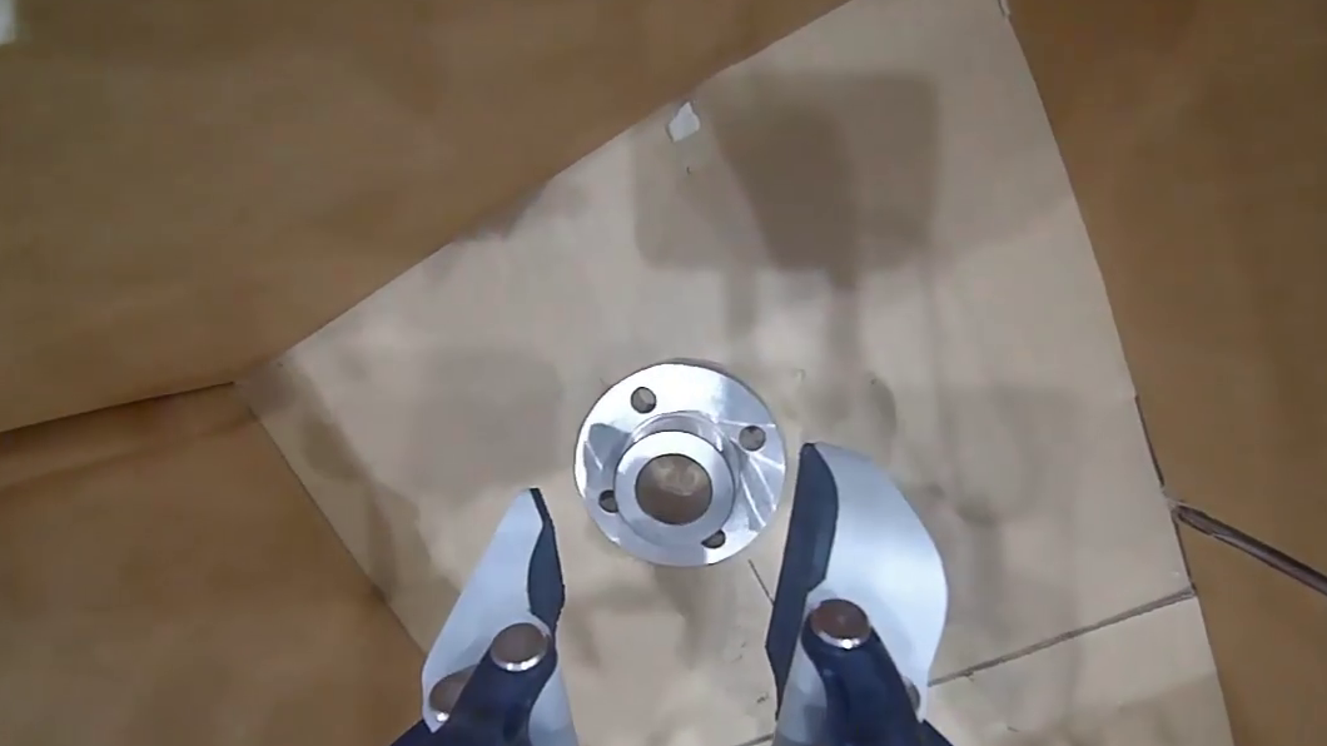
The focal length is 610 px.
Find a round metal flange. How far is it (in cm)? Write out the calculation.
Location: (676, 481)
Edge pixels: (608, 392), (754, 538)
Span in pixels = √((754 − 608)² + (538 − 392)²) = 206 px
Actual span ≈ 5.7 cm
Distance from the camera = focal length × actual span / span in pixels = 610 × 5.7 / 206 = 16.9 cm
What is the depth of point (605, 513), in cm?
17.1
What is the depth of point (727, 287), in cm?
15.7
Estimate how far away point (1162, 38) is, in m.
0.091
